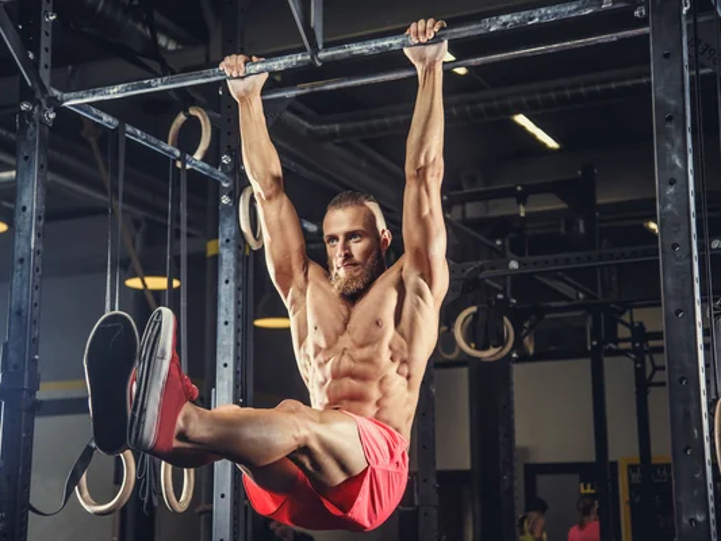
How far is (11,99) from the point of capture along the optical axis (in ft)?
25.0

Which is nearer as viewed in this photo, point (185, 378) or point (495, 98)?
point (185, 378)

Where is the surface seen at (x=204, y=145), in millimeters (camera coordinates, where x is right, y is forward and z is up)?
(-663, 4276, 533)

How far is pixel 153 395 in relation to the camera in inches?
108

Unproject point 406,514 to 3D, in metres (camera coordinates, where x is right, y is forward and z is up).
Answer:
(0.37, 8.10, -1.96)

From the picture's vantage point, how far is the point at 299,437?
3.06 metres

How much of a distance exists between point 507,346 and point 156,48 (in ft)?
10.4

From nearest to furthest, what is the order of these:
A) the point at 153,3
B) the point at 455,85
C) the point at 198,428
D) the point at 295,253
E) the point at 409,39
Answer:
1. the point at 198,428
2. the point at 409,39
3. the point at 295,253
4. the point at 153,3
5. the point at 455,85

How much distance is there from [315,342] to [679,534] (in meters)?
1.71

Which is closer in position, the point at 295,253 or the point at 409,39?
the point at 409,39

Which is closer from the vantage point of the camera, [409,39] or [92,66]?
[409,39]

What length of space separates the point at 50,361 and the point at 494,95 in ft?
20.6

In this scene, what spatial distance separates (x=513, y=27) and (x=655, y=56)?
1.81ft

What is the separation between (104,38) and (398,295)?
312cm

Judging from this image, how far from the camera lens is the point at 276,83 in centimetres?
752

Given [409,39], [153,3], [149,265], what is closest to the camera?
[409,39]

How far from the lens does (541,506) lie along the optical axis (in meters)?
9.92

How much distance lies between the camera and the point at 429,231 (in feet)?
12.4

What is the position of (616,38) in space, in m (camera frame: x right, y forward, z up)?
(0.87, 3.44, 0.79)

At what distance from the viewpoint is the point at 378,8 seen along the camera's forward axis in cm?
613

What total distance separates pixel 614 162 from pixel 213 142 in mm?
3992

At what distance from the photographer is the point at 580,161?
1001cm

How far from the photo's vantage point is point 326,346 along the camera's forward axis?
391 cm
